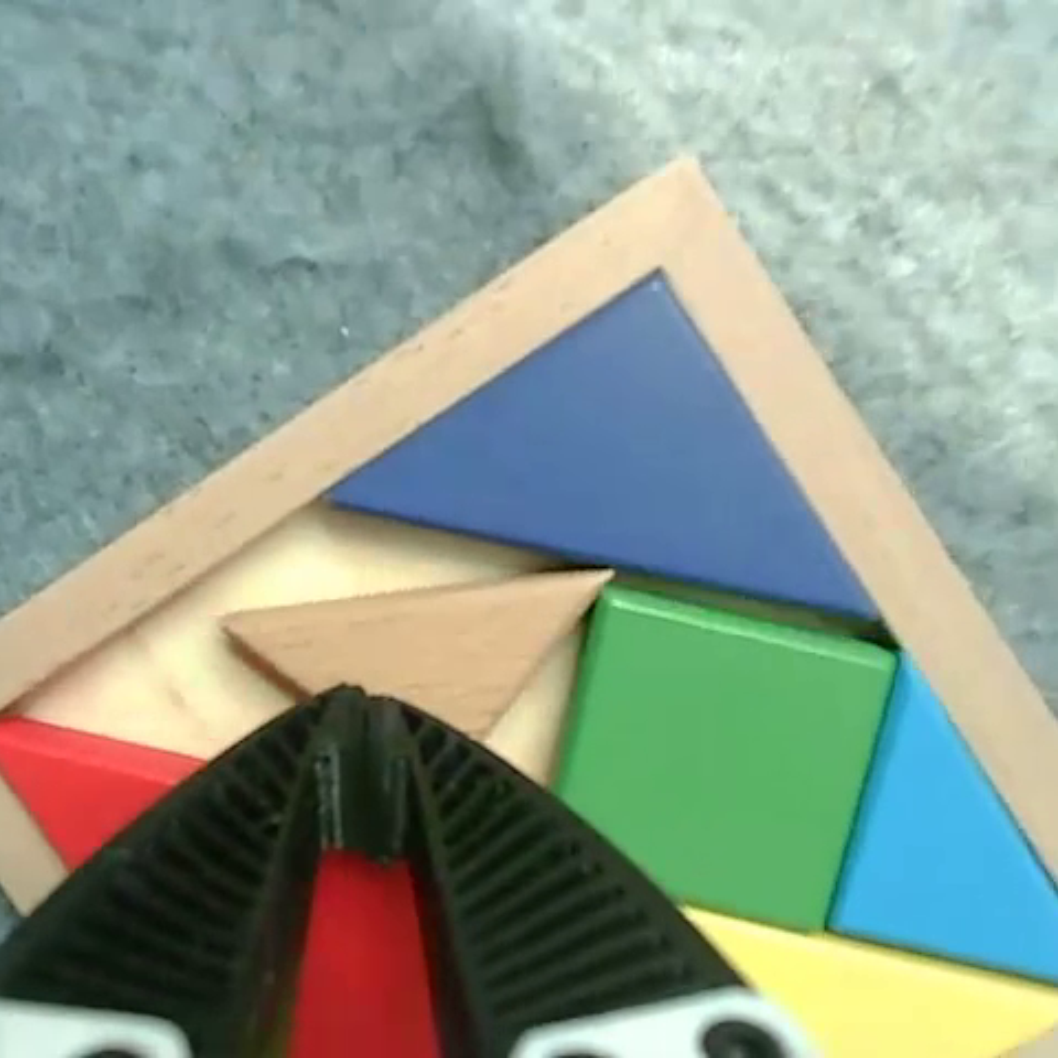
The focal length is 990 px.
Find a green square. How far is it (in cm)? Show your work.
Position in the image: (728, 752)
Opposite edges: (570, 721), (858, 793)
Size in pixels = sqrt((858 - 570)^2 + (793 - 721)^2) = 297 px
Actual size ≈ 3.5 cm
Depth = focal length * actual size / size in pixels = 990 * 3.5 / 297 = 11.7 cm
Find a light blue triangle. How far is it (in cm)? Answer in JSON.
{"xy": [959, 871], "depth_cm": 12.0}
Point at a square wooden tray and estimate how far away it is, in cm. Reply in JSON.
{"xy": [267, 472], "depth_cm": 12.2}
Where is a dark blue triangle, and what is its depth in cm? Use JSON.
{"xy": [596, 463], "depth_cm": 11.8}
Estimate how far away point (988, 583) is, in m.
0.125
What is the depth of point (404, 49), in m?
0.122
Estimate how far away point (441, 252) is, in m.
0.124
